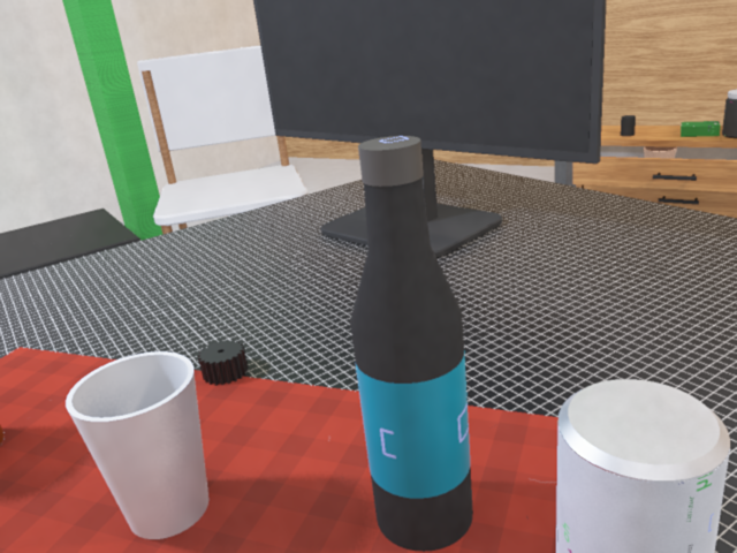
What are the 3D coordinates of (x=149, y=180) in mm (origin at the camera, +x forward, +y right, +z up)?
(2312, -815, 357)

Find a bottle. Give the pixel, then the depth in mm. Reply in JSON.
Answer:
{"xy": [410, 360], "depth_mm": 310}

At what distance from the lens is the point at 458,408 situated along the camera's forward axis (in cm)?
33.5

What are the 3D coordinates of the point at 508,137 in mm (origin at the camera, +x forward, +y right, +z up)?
(714, 160, 159)

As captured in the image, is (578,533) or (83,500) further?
(83,500)

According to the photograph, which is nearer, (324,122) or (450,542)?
(450,542)

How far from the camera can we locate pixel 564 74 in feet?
2.101

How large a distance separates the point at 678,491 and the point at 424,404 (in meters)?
0.124

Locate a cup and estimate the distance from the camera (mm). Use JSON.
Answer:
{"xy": [147, 440], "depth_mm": 355}

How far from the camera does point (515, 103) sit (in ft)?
2.269

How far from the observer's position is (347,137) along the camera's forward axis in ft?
2.959

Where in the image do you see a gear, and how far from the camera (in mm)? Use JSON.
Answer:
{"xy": [222, 362], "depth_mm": 544}

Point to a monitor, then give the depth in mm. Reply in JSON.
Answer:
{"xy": [438, 84], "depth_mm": 756}

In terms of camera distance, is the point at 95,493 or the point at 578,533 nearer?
the point at 578,533

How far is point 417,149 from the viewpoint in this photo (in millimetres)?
290

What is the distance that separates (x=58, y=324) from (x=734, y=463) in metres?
0.669

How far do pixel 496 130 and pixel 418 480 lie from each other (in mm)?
488

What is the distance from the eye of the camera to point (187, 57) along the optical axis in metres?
1.946

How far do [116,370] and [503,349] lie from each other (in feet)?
1.056

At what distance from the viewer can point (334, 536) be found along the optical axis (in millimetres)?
378

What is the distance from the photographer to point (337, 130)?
2.984 ft
